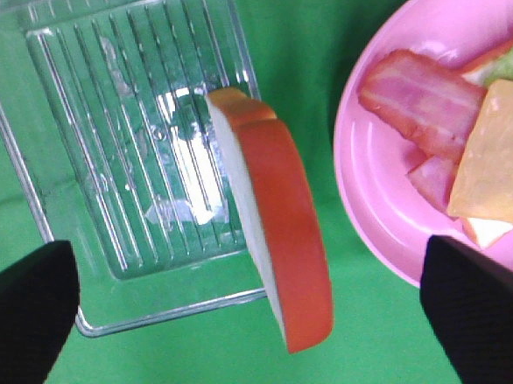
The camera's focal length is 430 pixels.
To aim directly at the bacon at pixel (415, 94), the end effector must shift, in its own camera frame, up.
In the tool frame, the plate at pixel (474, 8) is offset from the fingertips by 13.3 cm right, 6.2 cm up and 16.3 cm forward.
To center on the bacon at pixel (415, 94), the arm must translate right.
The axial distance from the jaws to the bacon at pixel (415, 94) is 14.0 cm.
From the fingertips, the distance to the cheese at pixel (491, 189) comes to 19.2 cm.
